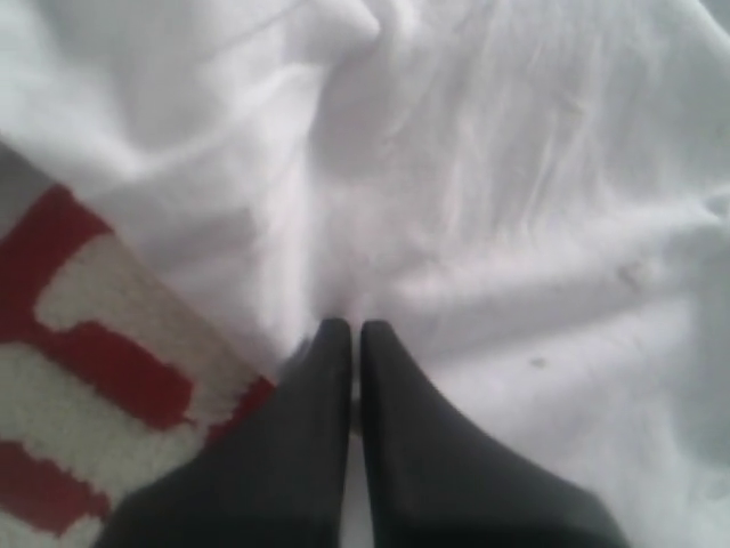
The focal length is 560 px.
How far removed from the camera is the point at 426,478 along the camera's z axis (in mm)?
61

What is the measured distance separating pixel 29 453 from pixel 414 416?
0.084 m

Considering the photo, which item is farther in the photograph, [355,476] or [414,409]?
[355,476]

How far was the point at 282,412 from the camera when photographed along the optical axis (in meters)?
0.079

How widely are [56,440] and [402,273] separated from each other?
0.083m

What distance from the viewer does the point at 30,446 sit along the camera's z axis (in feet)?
0.375

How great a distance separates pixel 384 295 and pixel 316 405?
0.059 metres

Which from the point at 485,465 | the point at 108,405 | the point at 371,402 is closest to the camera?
the point at 485,465

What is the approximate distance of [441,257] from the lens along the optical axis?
0.142 m

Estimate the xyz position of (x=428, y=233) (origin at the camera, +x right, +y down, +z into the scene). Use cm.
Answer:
(1.6, -0.4, 14.1)

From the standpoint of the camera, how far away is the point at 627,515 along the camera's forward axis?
0.489 feet

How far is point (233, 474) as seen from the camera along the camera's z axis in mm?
62

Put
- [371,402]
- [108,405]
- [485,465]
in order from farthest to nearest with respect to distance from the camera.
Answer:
1. [108,405]
2. [371,402]
3. [485,465]

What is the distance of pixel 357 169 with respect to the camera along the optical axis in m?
0.140

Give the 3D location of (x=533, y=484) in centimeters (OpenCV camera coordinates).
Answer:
(1.8, 2.5, 6.0)

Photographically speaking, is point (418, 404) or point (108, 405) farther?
point (108, 405)

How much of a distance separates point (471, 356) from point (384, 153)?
5.7 cm

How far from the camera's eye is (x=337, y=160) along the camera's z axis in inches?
5.49

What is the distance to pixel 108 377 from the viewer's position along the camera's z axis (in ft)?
0.394

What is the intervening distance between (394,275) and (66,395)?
76 mm

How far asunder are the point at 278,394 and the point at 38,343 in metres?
0.063

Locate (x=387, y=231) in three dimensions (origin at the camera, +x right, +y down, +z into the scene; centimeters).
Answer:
(0.6, -0.4, 13.9)

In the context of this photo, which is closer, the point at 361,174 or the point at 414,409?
the point at 414,409
